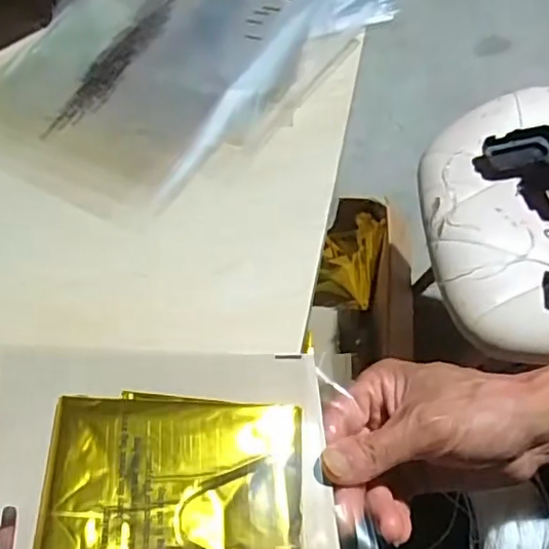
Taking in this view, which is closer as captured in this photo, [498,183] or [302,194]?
[302,194]

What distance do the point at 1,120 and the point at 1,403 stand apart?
265 mm

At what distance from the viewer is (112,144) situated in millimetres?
460

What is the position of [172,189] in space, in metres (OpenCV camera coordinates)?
(-0.069, -0.056, 0.429)

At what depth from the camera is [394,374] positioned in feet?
1.13

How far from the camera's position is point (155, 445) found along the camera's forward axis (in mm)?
288

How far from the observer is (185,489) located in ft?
0.91

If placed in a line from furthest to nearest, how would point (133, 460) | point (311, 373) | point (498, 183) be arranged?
1. point (498, 183)
2. point (311, 373)
3. point (133, 460)

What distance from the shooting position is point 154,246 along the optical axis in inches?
15.70

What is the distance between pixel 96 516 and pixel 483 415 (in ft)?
0.65

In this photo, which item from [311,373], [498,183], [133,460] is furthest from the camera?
[498,183]

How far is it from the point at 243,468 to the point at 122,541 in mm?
65

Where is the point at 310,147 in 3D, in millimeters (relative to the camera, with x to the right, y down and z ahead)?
(25, -87, 451)

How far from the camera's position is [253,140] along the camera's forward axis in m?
0.46

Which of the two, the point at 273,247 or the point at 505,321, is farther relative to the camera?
the point at 505,321

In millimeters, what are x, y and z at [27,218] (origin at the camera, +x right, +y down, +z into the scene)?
(-167, -37, 419)

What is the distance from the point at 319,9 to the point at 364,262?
2.832 feet

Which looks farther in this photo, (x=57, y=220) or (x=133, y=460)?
(x=57, y=220)

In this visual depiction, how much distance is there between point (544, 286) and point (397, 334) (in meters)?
0.48

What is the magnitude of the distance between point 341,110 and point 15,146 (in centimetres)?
24.1

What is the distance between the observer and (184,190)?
0.43 meters

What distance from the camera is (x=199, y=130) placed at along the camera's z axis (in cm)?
46.2

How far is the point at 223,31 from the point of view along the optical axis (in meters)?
0.52
